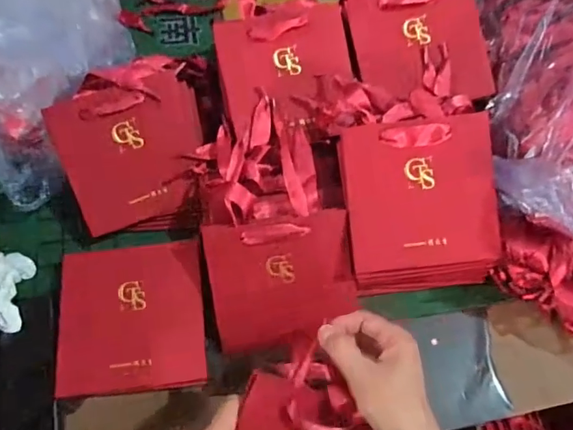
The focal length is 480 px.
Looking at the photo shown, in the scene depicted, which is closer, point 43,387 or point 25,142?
point 43,387

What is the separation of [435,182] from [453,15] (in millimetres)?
202

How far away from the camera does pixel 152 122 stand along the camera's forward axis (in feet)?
1.64

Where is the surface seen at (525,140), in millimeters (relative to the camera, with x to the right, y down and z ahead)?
(240, -75, 486)

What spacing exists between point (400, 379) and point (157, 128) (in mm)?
340

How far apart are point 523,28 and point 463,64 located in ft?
0.28

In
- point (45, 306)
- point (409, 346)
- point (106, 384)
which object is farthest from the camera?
point (45, 306)

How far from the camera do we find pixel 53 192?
515 millimetres

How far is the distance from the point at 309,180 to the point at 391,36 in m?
0.20

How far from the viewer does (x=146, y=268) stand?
1.563 feet

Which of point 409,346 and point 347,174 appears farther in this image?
point 347,174

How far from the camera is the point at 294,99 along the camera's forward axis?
51.1cm

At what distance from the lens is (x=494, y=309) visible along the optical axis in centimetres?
51.9

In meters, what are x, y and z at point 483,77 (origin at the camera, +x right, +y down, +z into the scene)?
(0.212, -0.148, 0.519)

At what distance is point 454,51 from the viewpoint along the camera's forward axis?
522 mm

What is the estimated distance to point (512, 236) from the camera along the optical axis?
473 mm

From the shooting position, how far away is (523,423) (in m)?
0.74

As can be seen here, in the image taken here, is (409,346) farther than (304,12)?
No

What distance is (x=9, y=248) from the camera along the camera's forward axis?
51.1cm

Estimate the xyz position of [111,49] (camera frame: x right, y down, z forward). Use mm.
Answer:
(-186, -176, 501)

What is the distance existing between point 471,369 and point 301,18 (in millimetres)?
414

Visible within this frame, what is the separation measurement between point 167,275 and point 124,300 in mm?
48

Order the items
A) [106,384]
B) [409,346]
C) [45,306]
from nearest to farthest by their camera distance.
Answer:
[409,346] < [106,384] < [45,306]
